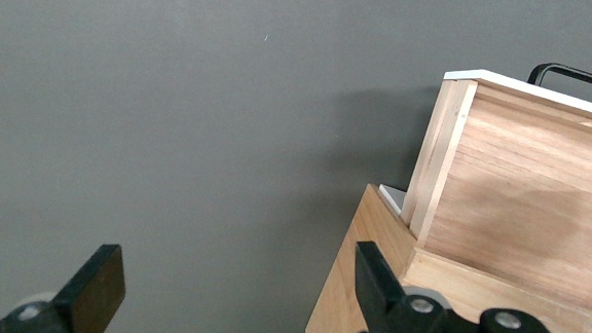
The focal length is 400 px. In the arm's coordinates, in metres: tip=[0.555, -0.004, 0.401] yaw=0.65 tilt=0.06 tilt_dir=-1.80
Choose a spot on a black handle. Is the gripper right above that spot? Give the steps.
Black handle: pixel (541, 70)
Spot straight below the gripper: (273, 125)
Error right in the picture ≈ 0.289 m
Error up in the picture ≈ 0.075 m
Picture right, in the arm's axes = (cos(yaw), sin(yaw)) = (cos(0.65), sin(0.65)) = (0.796, 0.605)
Picture up, in the arm's axes = (-sin(yaw), cos(yaw)) = (-0.605, 0.796)
Move = error right × picture right + error up × picture up = 0.289 × (0.796, 0.605) + 0.075 × (-0.605, 0.796) = (0.185, 0.235) m
Target = tip + move = (0.555, -0.004) + (0.185, 0.235) = (0.740, 0.231) m
Distance to move = √(0.185² + 0.235²) = 0.299 m
Lined up (within 0.02 m)? 0.299 ≥ 0.02, so no
